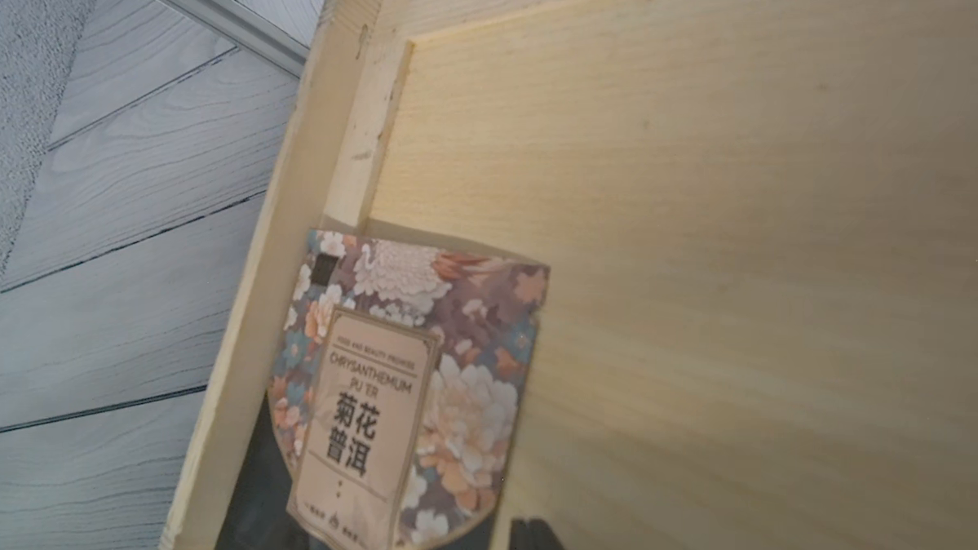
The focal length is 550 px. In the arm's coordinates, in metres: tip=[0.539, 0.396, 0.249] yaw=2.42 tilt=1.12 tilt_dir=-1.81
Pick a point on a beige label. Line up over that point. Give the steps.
Beige label: pixel (375, 369)
Going straight down, the gripper lands at: (452, 531)
Offset right in the picture ~ -0.020 m
Offset up in the picture ~ 0.030 m
Picture right, in the arm's axes = (cos(yaw), sin(yaw)) = (cos(2.42), sin(2.42)) = (-0.751, 0.661)
Picture up, in the arm's axes = (-sin(yaw), cos(yaw)) = (-0.661, -0.751)
Move = offset right * picture right + offset up * picture up = -0.020 * (-0.751, 0.661) + 0.030 * (-0.661, -0.751) = (-0.005, -0.036) m
Target = tip + move = (0.539, 0.396) + (-0.005, -0.036) = (0.534, 0.360) m
Length of the move = sqrt((-0.005)**2 + (-0.036)**2) = 0.036 m
Lined up before the move (within 0.02 m)? 0.036 >= 0.02, so no
